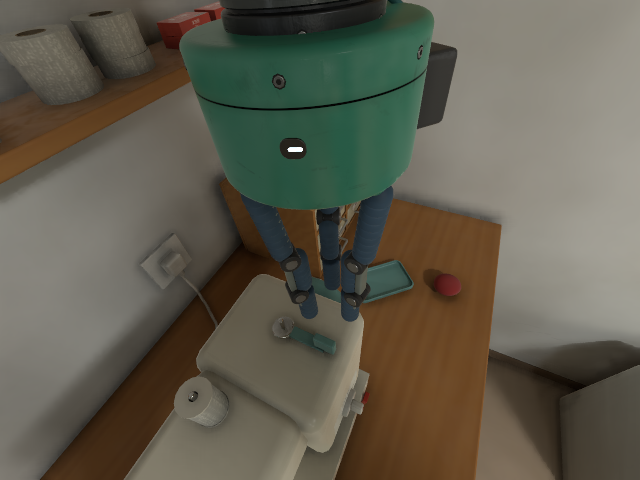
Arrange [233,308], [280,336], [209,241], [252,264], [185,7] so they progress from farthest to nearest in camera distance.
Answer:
[252,264] → [209,241] → [185,7] → [233,308] → [280,336]

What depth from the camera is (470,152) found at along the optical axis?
0.675 metres

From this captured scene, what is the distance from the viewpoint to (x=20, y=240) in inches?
13.73

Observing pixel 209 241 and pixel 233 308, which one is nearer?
pixel 233 308

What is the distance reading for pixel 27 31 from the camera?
267mm

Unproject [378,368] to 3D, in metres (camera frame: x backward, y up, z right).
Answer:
(-0.532, -0.242, 0.110)

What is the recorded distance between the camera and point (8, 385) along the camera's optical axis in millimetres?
382

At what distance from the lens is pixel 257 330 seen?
0.302 metres

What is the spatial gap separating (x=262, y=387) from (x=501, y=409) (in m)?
1.266

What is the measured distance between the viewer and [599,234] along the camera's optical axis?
0.676 meters

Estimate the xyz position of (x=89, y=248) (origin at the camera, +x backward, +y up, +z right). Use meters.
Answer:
(-0.424, -0.013, -0.346)

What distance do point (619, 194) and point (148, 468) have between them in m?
0.905

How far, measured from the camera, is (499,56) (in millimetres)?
529

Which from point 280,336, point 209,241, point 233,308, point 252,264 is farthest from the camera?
point 252,264

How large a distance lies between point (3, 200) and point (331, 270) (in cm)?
38.8

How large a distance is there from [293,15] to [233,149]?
49 mm

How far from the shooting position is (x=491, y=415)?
3.627 feet

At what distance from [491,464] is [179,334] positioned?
3.826ft

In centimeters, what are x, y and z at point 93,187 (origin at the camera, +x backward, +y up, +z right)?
(-40.5, 7.5, -32.5)

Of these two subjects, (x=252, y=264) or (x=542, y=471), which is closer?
(x=252, y=264)

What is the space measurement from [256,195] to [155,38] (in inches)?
18.29

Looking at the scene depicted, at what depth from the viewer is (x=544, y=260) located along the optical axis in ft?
2.599

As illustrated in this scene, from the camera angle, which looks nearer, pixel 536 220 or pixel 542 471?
pixel 536 220
